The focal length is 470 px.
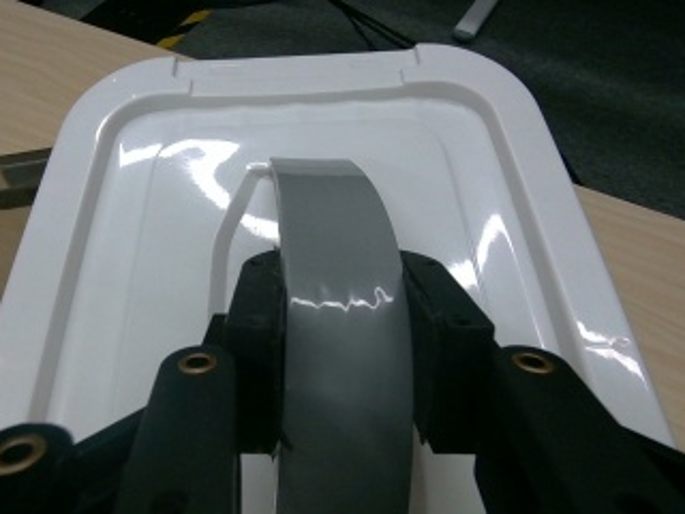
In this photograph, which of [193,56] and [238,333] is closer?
[238,333]

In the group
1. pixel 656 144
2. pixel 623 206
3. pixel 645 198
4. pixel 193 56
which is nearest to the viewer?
pixel 623 206

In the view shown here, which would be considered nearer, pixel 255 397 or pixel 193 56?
pixel 255 397

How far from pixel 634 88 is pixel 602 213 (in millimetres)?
1296

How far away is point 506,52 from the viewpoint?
148.9 centimetres

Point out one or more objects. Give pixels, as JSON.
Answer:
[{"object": "handle", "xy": [332, 225]}, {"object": "glossy lid", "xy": [123, 268]}]

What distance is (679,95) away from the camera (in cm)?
141.0

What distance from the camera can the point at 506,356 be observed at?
77mm

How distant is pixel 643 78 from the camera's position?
144.7 cm

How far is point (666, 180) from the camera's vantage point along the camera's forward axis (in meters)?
1.231

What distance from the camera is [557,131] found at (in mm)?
1314

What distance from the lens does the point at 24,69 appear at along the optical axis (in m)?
0.436

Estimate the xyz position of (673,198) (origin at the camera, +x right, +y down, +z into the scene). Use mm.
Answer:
(798, -143, 1203)

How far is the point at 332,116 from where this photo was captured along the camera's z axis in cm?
18.5

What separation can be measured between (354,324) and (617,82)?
5.398ft

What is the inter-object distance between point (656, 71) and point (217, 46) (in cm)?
133.5

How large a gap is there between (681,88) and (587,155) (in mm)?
430

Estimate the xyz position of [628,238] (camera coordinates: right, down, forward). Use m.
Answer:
(0.214, -0.014, 0.370)
